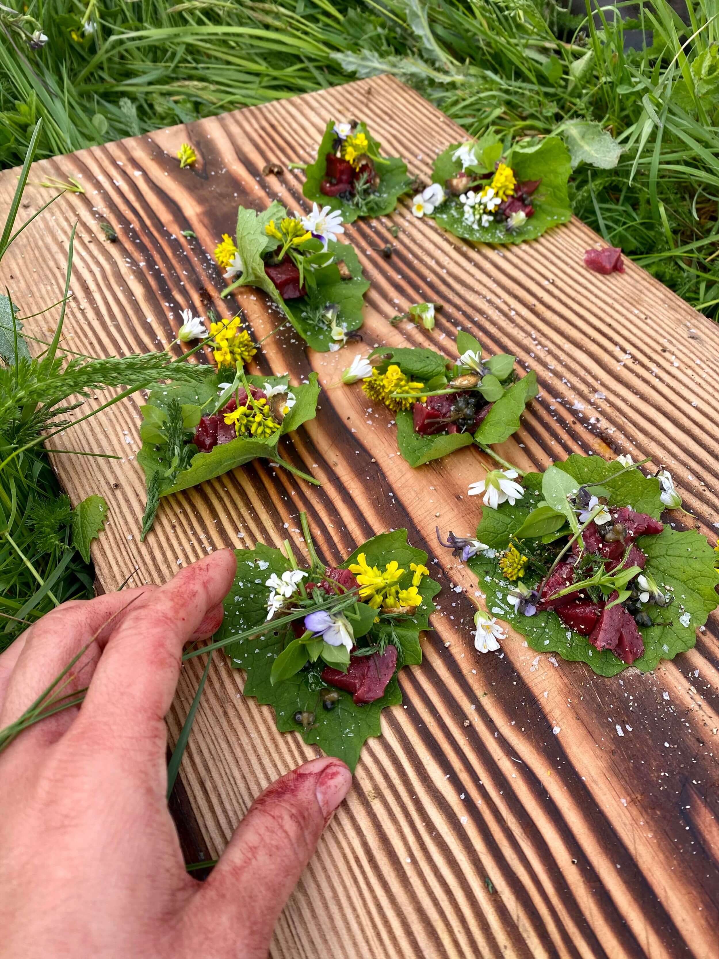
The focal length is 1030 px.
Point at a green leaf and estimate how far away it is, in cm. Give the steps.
Pixel: (308, 681)
Edge pixels: (313, 742), (359, 547)
Size in pixels = √((359 - 313)² + (742 - 547)²) = 200 px
True size ≈ 6.7 cm
Distance = focal length × true size / size in pixels = 1030 × 6.7 / 200 = 34.5 cm
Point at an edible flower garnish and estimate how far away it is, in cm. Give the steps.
Pixel: (392, 386)
Edge pixels: (363, 383), (421, 394)
Size in pixels = √((421 - 363)² + (394 - 383)²) = 59 px
True size ≈ 2.3 cm
Distance = focal length × true size / size in pixels = 1030 × 2.3 / 59 = 40.2 cm
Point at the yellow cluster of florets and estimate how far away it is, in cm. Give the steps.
Pixel: (387, 583)
Edge pixels: (350, 572), (418, 590)
Size in pixels = √((418 - 350)² + (590 - 572)²) = 70 px
True size ≈ 2.3 cm
Distance = focal length × true size / size in pixels = 1030 × 2.3 / 70 = 33.8 cm
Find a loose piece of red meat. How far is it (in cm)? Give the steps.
Pixel: (364, 676)
Edge pixels: (330, 685), (396, 665)
Size in pixels = √((396 - 330)² + (685 - 665)²) = 69 px
True size ≈ 2.3 cm
Distance = focal length × true size / size in pixels = 1030 × 2.3 / 69 = 34.3 cm
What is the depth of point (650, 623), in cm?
35.1
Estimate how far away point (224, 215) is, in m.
0.467
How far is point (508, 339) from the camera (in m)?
0.426
